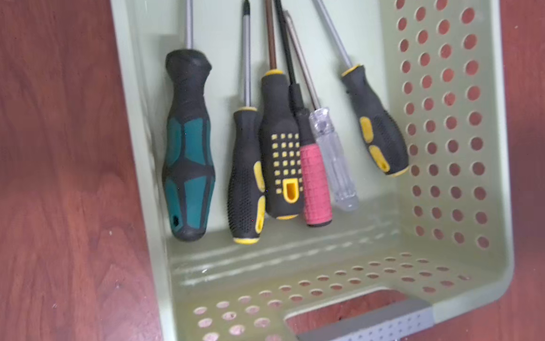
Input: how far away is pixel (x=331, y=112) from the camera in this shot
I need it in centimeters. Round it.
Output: Roughly 25 cm from the viewpoint.
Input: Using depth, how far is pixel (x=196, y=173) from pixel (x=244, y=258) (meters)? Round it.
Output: I'd say 0.08 m.
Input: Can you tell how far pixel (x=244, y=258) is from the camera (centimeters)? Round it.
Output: 23 cm or so.
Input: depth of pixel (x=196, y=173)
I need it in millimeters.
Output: 180 mm or so.
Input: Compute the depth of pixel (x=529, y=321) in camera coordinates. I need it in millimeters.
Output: 337 mm from the camera.
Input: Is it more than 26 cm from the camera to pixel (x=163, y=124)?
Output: No.
